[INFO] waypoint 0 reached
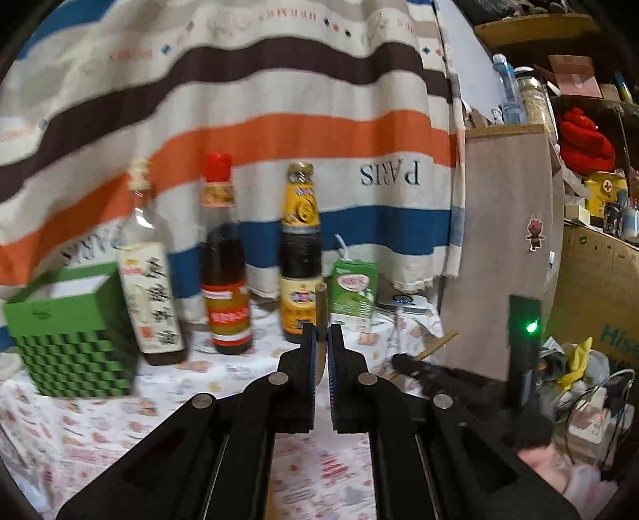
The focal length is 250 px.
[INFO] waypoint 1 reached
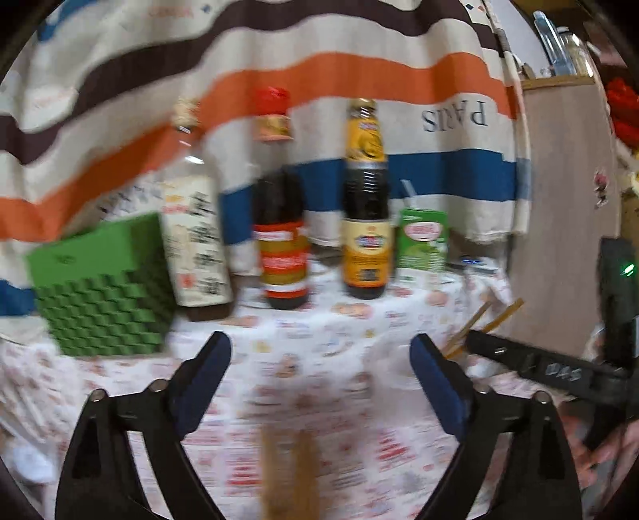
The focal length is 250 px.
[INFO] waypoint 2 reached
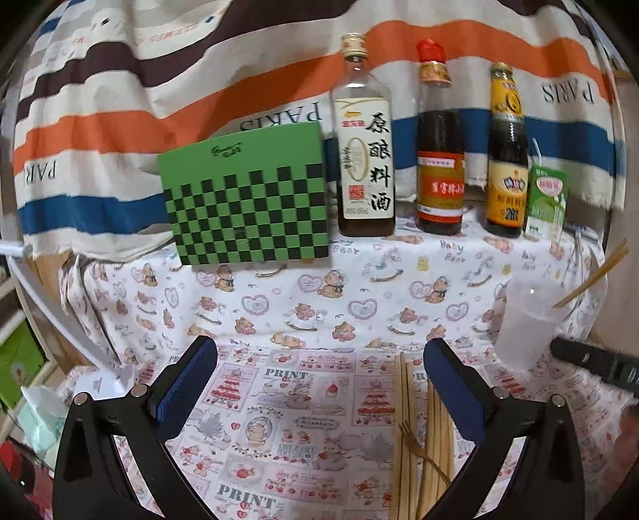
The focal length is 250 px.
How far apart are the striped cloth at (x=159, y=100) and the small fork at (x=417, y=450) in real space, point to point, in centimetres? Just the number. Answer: 52.3
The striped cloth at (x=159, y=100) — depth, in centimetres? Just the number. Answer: 23.2
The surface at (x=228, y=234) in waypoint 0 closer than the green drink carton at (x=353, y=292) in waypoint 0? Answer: Yes.
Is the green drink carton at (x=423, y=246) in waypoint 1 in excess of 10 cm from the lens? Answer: Yes.
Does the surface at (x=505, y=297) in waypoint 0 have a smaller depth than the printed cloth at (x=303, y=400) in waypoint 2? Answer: No.
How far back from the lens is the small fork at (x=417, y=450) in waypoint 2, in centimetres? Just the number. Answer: 17.0
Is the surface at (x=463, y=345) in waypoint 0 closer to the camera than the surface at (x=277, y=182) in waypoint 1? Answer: No.
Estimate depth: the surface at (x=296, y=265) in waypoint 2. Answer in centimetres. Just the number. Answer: 27.5
